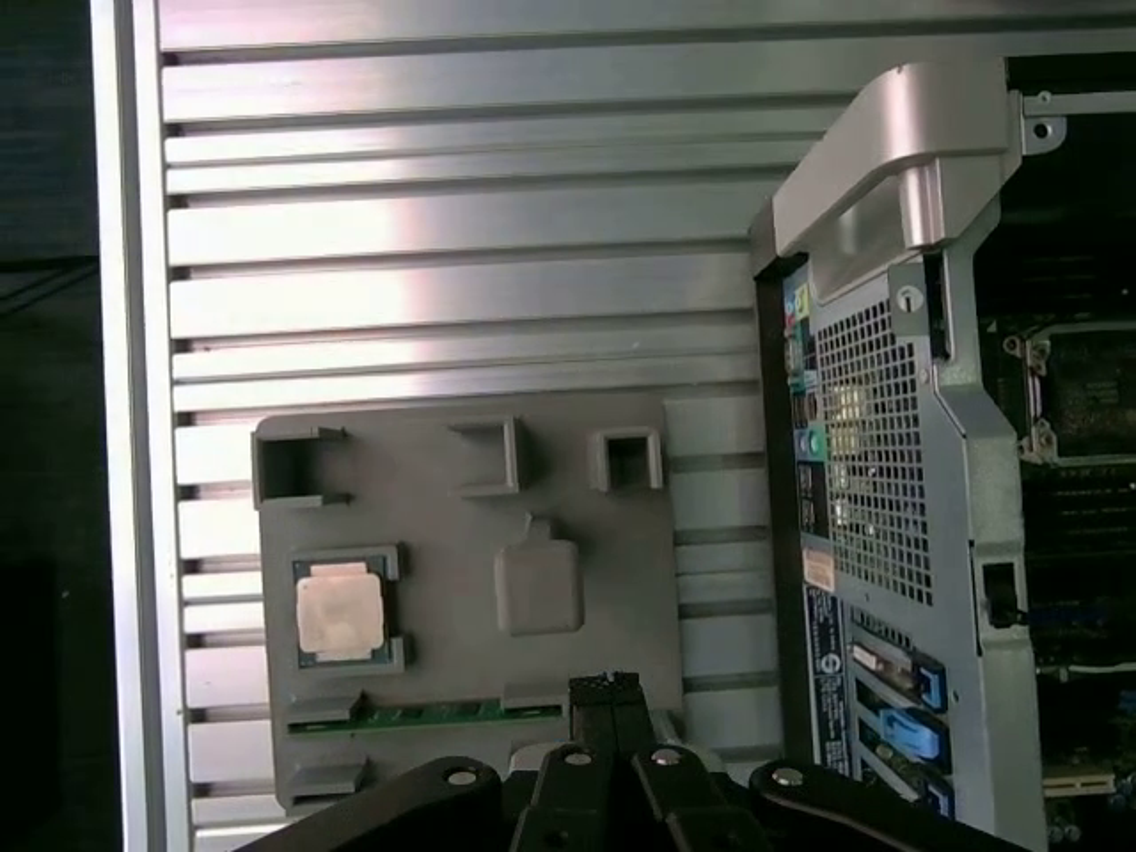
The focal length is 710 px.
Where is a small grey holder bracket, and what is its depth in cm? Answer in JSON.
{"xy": [625, 457], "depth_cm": 36.6}
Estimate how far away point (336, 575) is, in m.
0.36
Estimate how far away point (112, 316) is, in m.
0.38
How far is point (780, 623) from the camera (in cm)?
36.6
